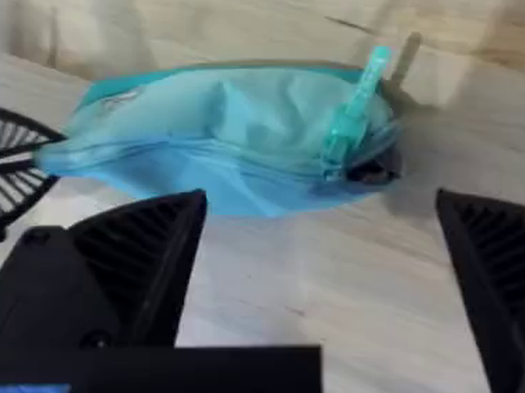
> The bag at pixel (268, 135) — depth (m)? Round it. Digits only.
0.27
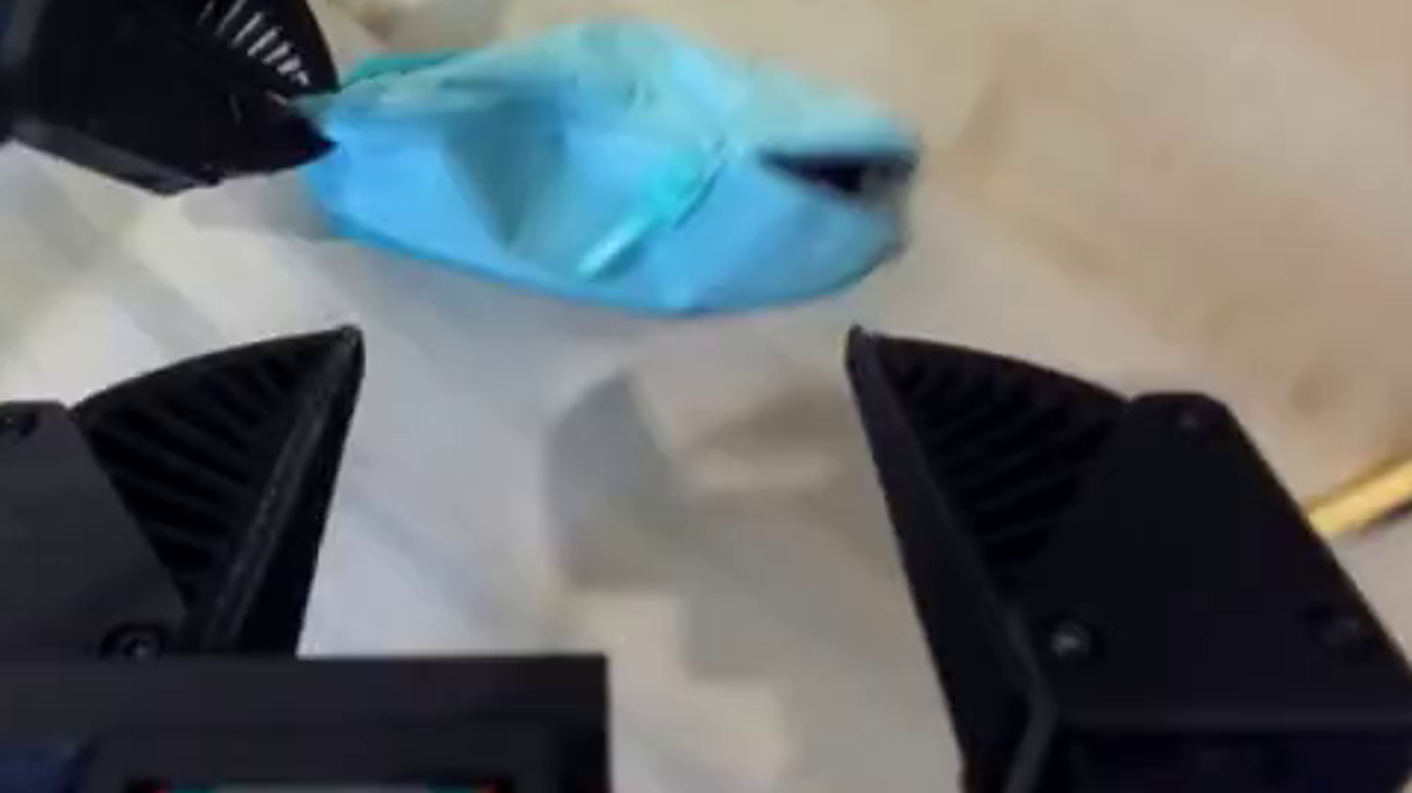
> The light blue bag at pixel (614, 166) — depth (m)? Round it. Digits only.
0.36
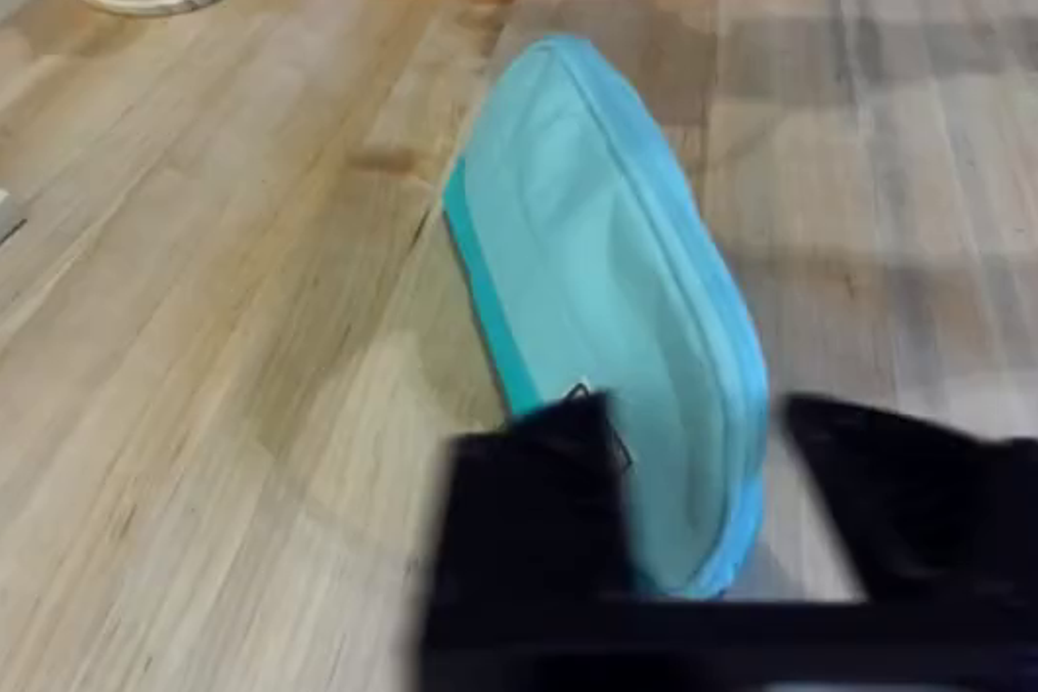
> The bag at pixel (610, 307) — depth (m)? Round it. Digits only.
0.23
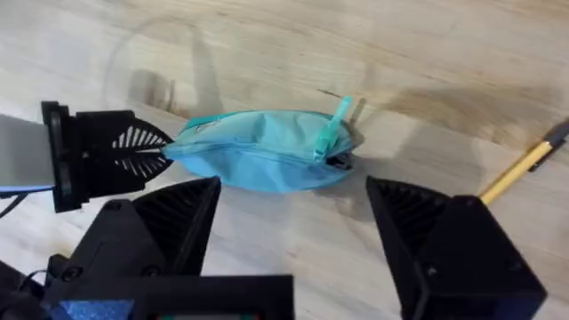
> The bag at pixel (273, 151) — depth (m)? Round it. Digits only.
0.34
